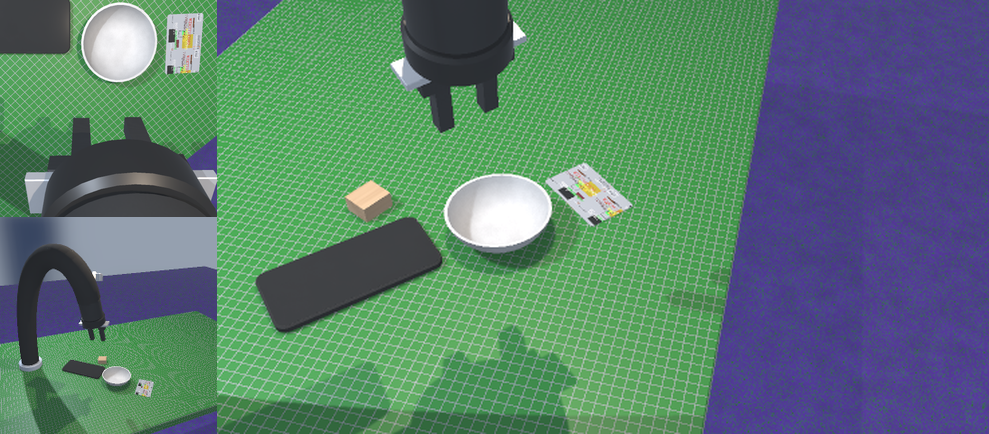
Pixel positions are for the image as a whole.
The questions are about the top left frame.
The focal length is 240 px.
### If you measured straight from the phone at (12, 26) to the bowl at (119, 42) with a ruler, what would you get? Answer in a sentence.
My estimate is 0.152 m.

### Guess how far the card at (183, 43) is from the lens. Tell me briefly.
0.380 m, roughly.

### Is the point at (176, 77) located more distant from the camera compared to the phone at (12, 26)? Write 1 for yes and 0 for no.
1

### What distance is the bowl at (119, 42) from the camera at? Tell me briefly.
Approximately 0.358 m.

